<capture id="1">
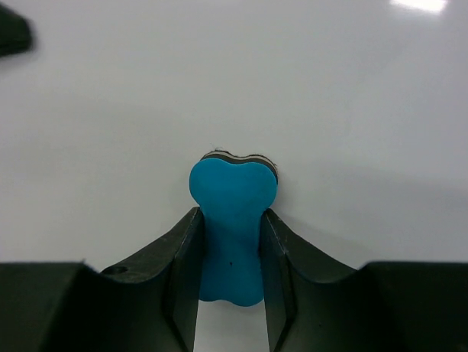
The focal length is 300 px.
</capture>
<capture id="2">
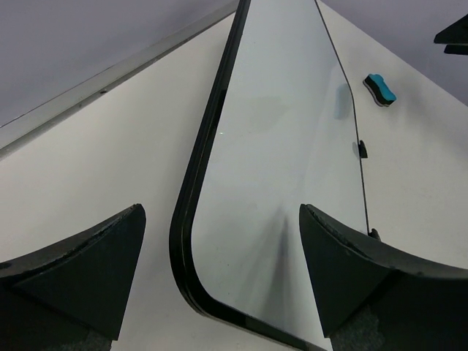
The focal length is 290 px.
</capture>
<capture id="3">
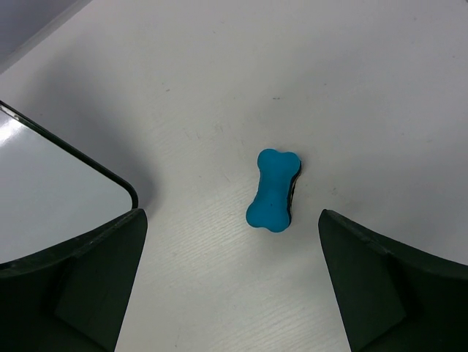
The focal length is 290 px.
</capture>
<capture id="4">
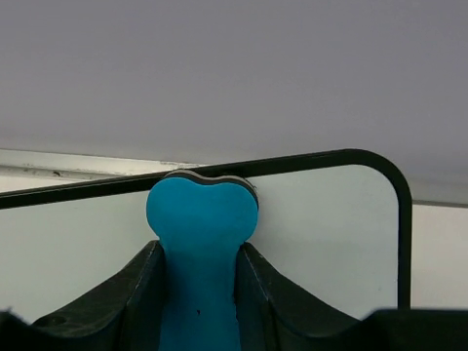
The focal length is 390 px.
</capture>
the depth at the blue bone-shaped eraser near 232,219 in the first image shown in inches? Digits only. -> 5.2
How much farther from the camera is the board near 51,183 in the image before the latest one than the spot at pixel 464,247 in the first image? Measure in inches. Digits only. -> 4.1
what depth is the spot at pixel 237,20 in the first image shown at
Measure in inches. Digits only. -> 5.7
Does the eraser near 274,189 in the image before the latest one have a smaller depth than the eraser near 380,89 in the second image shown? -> Yes.
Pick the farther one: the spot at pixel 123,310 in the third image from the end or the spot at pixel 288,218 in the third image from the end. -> spot at pixel 288,218 in the third image from the end
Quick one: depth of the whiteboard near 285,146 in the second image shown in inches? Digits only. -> 7.4
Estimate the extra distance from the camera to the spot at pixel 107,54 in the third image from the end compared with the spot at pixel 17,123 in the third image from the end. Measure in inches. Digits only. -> 2.8
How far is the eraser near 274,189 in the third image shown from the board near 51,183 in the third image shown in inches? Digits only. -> 7.9
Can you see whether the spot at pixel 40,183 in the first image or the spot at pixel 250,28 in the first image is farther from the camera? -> spot at pixel 40,183 in the first image
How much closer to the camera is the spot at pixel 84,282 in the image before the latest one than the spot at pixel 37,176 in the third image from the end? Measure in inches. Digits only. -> 7.3
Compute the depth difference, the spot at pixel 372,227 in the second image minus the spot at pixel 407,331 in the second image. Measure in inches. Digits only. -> 13.3
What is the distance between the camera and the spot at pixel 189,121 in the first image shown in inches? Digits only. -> 6.3
